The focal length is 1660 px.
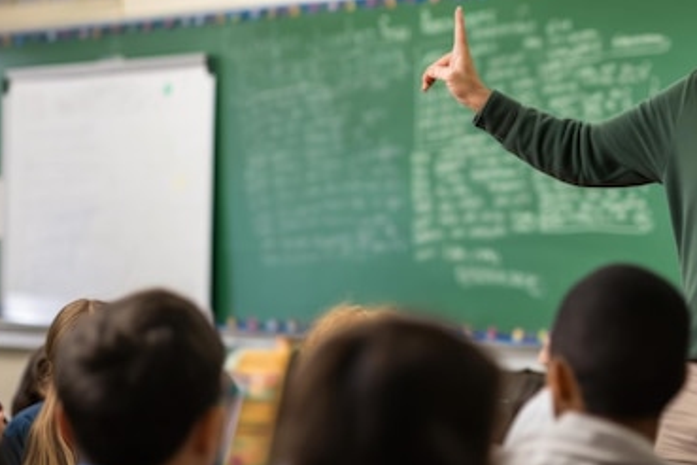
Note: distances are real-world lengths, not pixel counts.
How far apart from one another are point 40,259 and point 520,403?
8.96 ft

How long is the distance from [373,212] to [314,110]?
435 millimetres

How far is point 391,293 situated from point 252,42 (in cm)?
107

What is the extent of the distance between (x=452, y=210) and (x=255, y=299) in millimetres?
921

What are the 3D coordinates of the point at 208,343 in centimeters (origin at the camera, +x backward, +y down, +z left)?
(-191, 13, 16)

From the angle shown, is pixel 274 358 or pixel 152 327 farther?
pixel 274 358

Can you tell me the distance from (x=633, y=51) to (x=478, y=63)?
1.91ft

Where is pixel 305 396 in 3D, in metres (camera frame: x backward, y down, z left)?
(-1.40, 0.14, 0.04)

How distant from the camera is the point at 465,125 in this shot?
533 cm

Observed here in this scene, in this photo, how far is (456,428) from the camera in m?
1.38

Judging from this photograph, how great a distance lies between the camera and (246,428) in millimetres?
5670

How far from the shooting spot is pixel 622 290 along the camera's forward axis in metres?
1.90

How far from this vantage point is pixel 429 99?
5.44 m

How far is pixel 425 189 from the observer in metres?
5.45

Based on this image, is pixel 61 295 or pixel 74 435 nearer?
pixel 74 435

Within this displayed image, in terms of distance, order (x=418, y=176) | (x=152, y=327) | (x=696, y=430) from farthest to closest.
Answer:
(x=418, y=176) > (x=696, y=430) > (x=152, y=327)

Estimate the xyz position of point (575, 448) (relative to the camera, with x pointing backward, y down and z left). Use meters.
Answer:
(-1.80, 0.23, -0.25)

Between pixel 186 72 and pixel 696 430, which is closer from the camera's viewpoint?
pixel 696 430

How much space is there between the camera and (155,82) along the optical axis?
20.4ft

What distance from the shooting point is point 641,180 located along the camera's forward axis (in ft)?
10.8

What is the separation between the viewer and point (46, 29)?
661cm

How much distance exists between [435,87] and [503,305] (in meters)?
0.76

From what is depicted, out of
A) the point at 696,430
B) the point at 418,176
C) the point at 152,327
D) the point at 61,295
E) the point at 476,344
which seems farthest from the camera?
the point at 61,295
